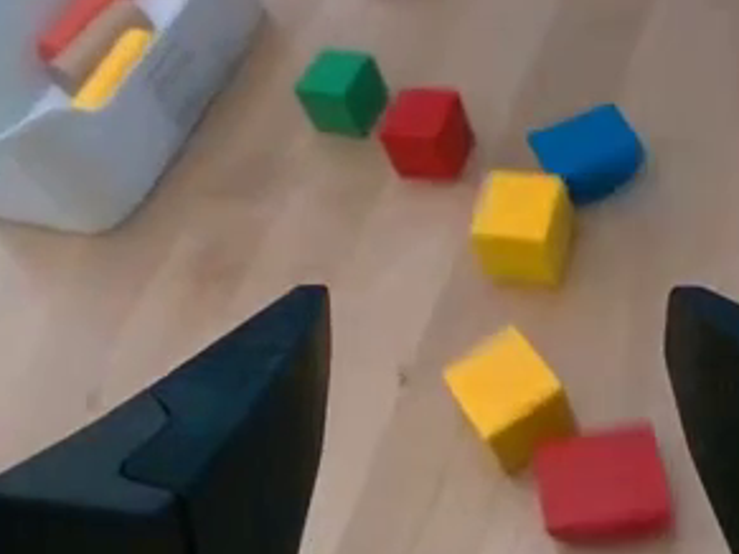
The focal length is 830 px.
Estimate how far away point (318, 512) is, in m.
0.29
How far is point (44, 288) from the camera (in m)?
0.40
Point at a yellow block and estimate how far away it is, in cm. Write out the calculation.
Pixel: (509, 392)
Endpoints: (471, 429), (551, 369)
Apparent size = sqrt((551 - 471)^2 + (429 - 369)^2) = 100 px
Actual size: about 3.2 cm
Distance from the camera = focal length * actual size / apparent size = 830 * 3.2 / 100 = 26.6 cm
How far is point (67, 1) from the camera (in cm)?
50.9
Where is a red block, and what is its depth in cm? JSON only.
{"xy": [603, 484], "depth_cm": 24.6}
